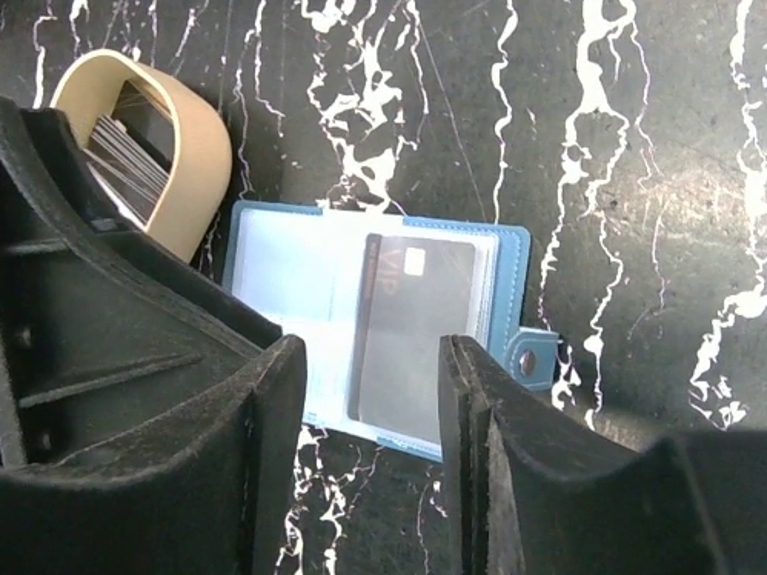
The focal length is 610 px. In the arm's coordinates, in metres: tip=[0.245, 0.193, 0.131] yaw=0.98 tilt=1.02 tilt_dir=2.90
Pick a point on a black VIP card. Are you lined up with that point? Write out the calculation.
Black VIP card: at (418, 280)
Where the gripper would land if it went straight down: (507, 329)
Offset right in the picture: about -0.039 m
Offset up in the picture: about 0.021 m
Picture right, in the arm's axes = (cos(yaw), sin(yaw)) = (cos(0.98), sin(0.98)) = (0.557, 0.830)
Picture up, in the arm's axes = (-sin(yaw), cos(yaw)) = (-0.830, 0.557)
Move = offset right * picture right + offset up * picture up = -0.039 * (0.557, 0.830) + 0.021 * (-0.830, 0.557) = (-0.039, -0.021) m
Goal = tip + move = (0.245, 0.193) + (-0.039, -0.021) = (0.206, 0.172) m
Length of the move = sqrt((-0.039)^2 + (-0.021)^2) = 0.044 m
Lined up (within 0.02 m)? 0.044 >= 0.02, so no
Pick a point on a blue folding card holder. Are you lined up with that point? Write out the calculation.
Blue folding card holder: at (369, 286)
Where the gripper would land if it went straight down: (507, 329)
Offset right in the picture: about -0.064 m
Offset up in the picture: about 0.018 m
Picture right, in the arm's axes = (cos(yaw), sin(yaw)) = (cos(0.98), sin(0.98)) = (0.557, 0.830)
Picture up, in the arm's axes = (-sin(yaw), cos(yaw)) = (-0.830, 0.557)
Move = offset right * picture right + offset up * picture up = -0.064 * (0.557, 0.830) + 0.018 * (-0.830, 0.557) = (-0.051, -0.043) m
Goal = tip + move = (0.245, 0.193) + (-0.051, -0.043) = (0.194, 0.150) m
Length of the move = sqrt((-0.051)^2 + (-0.043)^2) = 0.067 m
Lined up (within 0.02 m)? 0.067 >= 0.02, so no
